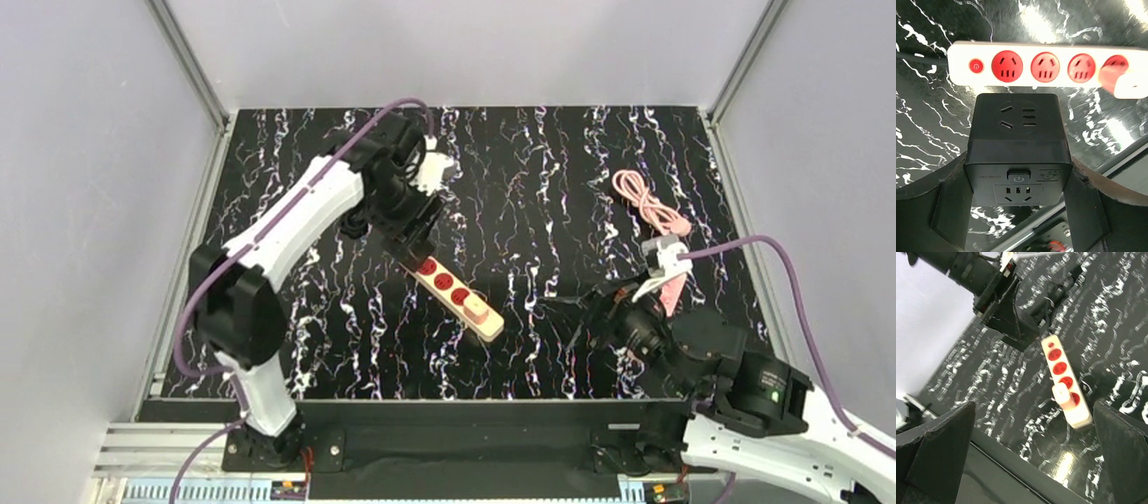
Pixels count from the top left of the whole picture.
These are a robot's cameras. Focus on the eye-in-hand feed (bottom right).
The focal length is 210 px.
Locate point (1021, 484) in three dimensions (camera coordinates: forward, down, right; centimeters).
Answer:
(41.8, 21.8, -0.2)

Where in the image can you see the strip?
(1065,383)

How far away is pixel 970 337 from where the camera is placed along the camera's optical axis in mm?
788

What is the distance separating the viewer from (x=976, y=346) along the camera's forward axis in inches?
29.07

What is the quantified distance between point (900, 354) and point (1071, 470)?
69.4 cm

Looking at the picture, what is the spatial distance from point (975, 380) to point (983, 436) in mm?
190

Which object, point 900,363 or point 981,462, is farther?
point 900,363

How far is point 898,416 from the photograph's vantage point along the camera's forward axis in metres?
0.467

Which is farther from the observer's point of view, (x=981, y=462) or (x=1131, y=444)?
(x=981, y=462)

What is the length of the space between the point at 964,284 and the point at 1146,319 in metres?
0.402

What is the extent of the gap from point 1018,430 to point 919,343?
546 millimetres

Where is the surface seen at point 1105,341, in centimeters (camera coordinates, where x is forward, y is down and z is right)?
(48.6, -8.9, 20.2)

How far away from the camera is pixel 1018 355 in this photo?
0.612 m

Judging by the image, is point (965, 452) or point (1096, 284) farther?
point (1096, 284)

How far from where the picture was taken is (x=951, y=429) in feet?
0.365

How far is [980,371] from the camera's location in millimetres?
659

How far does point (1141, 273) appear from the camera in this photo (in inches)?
21.12

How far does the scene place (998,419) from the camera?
53.0 cm
